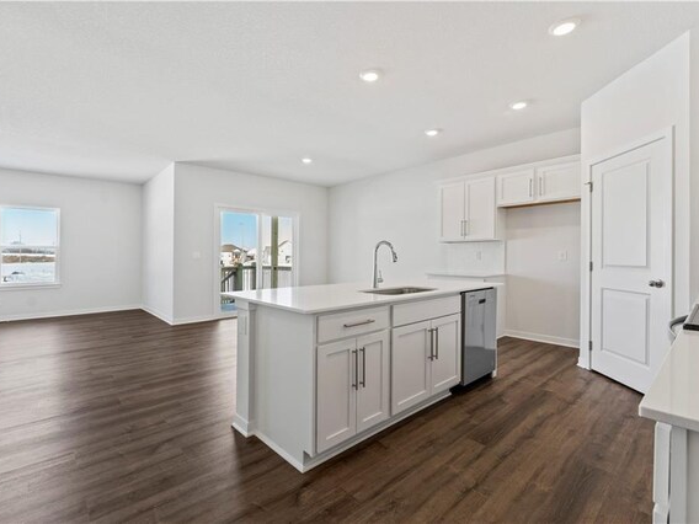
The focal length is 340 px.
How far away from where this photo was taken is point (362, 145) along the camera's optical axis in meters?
4.86

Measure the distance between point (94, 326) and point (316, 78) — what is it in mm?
5199

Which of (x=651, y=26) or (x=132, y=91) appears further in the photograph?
(x=132, y=91)

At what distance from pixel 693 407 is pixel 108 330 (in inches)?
244

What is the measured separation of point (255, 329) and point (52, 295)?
6317 mm

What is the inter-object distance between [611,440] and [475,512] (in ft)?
4.07

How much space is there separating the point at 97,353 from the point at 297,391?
3.32m

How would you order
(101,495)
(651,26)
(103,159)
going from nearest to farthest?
(101,495) → (651,26) → (103,159)

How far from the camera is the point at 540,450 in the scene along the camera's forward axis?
82.6 inches

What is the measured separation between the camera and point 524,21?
228cm

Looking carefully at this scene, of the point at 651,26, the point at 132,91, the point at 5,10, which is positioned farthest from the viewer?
the point at 132,91

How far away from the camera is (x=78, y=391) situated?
2.80 m

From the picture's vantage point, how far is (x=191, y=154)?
507 centimetres

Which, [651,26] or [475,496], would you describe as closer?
[475,496]

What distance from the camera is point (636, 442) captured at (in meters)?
2.21

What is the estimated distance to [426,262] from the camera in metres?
5.84

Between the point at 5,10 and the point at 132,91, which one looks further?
the point at 132,91

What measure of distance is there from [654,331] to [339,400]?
2719 millimetres

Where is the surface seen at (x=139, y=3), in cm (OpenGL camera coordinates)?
(-127, 157, -201)

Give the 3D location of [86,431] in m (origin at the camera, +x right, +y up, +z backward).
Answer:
(-1.75, -1.12, -2.19)

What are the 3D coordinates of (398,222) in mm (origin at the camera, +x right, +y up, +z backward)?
(878, 736, -6304)

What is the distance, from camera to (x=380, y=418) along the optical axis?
220 cm

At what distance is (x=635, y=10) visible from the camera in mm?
2274
